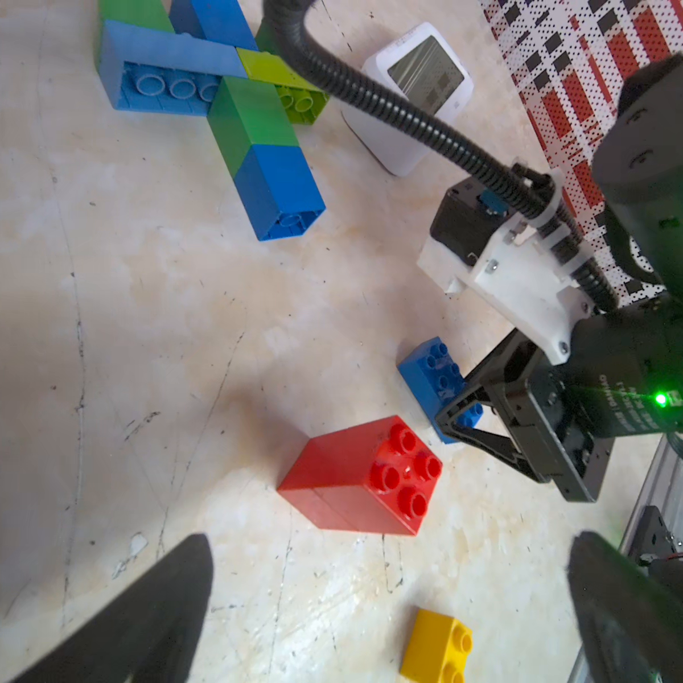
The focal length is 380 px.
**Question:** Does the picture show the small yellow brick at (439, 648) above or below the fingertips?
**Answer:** below

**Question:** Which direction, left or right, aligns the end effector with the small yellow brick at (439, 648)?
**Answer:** right

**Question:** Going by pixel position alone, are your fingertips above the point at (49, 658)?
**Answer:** yes

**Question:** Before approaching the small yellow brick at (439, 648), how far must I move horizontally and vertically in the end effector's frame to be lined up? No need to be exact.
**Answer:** right: 1 in / down: 5 in

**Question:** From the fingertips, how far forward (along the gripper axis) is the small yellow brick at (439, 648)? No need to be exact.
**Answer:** 2 in

